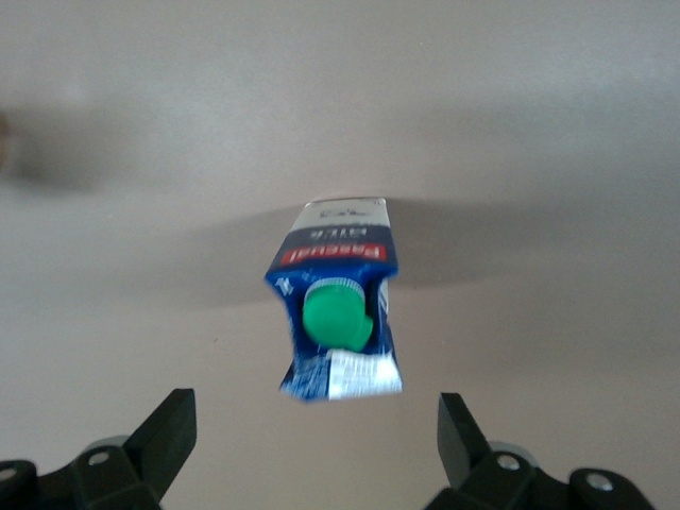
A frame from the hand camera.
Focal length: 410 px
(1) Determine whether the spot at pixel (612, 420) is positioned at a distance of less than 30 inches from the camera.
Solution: Yes.
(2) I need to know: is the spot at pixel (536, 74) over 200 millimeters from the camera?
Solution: Yes.
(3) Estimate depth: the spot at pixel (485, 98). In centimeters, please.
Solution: Roughly 34.6 centimeters.
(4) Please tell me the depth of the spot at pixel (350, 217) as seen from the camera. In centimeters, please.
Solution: Roughly 28.7 centimeters.
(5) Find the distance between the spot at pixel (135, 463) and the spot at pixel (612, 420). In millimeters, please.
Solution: Roughly 502 millimeters.
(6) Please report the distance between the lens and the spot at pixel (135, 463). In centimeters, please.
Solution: Roughly 11.2 centimeters.
